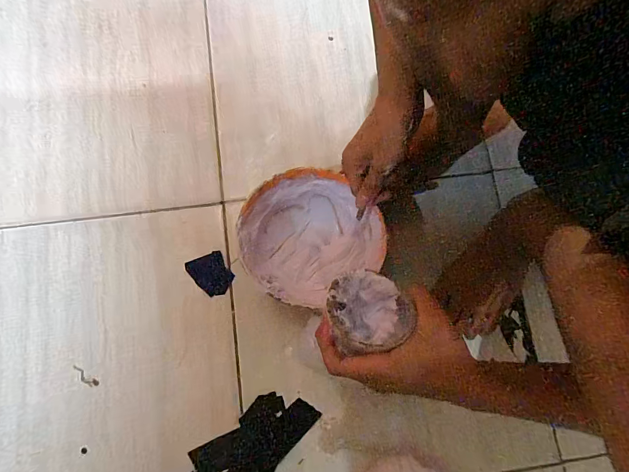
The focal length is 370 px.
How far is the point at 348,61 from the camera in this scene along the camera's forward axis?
60.0cm

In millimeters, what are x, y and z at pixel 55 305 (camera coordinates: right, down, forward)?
(-351, 94, 506)

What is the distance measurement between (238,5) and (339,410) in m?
0.63

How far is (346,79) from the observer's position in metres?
0.60

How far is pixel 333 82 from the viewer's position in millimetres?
600

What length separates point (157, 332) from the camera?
1.637 ft

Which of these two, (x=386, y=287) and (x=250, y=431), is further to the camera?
(x=250, y=431)

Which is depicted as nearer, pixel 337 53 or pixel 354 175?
pixel 354 175

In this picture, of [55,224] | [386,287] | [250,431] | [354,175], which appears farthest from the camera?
[55,224]

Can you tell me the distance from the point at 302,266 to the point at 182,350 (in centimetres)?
19.4

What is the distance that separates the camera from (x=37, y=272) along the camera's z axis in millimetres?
516

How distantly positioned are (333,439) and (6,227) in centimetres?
53.4

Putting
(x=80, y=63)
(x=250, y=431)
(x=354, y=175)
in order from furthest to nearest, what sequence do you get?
1. (x=80, y=63)
2. (x=250, y=431)
3. (x=354, y=175)

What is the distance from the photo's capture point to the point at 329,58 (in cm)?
60.3

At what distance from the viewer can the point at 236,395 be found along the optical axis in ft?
1.57

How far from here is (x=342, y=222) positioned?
491mm

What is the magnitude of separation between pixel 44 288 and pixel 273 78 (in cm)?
45.5

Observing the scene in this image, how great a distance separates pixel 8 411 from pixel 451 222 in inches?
24.64

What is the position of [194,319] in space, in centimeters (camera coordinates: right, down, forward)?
(-16.2, 11.2, 50.3)

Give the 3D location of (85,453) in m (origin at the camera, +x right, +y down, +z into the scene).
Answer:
(-0.286, 0.272, 0.467)

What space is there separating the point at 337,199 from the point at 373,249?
3.31 inches

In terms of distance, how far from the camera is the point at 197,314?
1.653ft

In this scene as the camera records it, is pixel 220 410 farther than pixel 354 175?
Yes
